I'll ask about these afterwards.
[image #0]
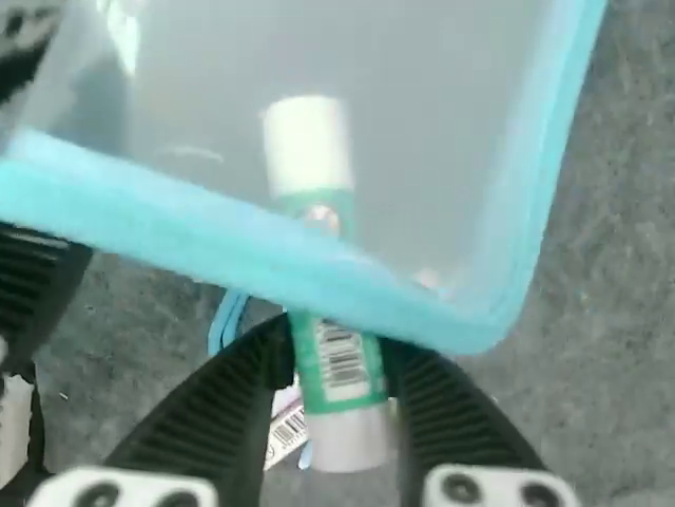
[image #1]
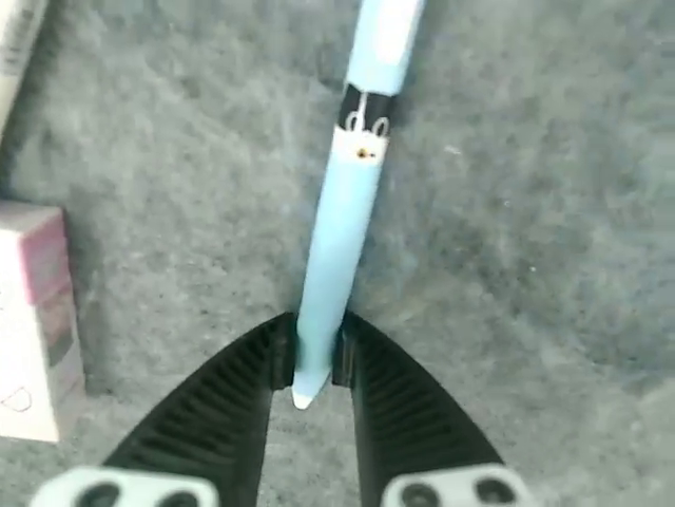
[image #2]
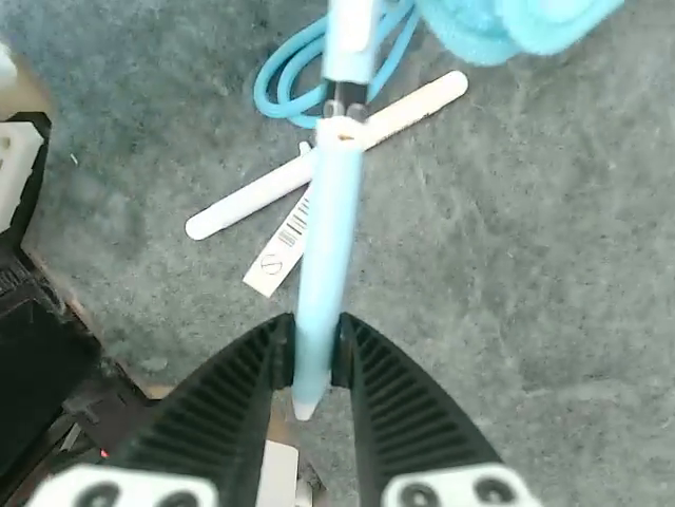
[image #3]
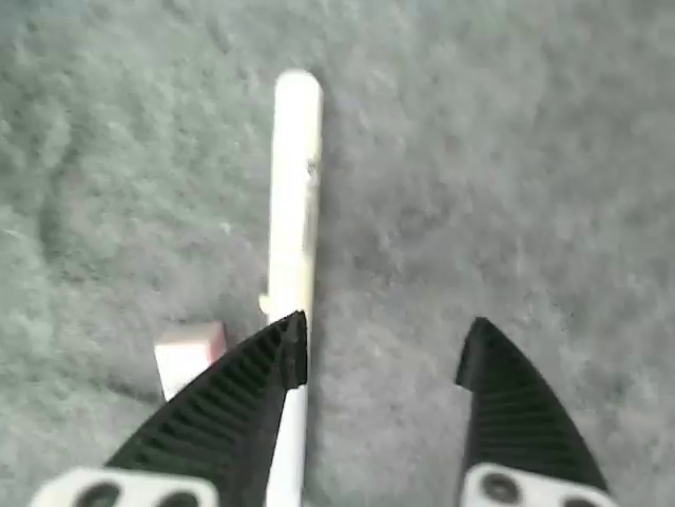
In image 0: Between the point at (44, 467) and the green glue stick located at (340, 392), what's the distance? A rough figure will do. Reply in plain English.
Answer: Approximately 0.21 meters.
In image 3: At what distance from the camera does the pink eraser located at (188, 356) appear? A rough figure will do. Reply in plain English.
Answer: 0.13 meters.
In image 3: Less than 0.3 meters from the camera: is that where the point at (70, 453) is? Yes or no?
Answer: Yes
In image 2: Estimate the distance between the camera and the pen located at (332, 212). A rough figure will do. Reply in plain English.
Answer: Roughly 0.11 meters from the viewpoint.
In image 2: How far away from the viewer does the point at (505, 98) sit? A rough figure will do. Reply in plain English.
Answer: Close to 0.22 meters.
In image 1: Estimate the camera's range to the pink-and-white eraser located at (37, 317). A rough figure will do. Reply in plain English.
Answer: 0.10 meters or so.
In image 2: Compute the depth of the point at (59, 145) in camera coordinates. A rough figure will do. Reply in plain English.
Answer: It's roughly 0.21 meters from the lens.
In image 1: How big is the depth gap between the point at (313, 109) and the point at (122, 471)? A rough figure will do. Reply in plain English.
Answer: 0.02 meters.
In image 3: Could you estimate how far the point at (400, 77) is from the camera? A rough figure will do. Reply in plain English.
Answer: Its depth is about 0.13 meters.
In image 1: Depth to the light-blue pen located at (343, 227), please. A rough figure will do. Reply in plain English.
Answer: Roughly 0.10 meters.
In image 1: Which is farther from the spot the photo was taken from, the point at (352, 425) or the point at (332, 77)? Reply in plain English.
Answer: The point at (352, 425), I'd say.
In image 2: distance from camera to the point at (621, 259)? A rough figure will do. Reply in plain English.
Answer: It's 0.24 meters away.
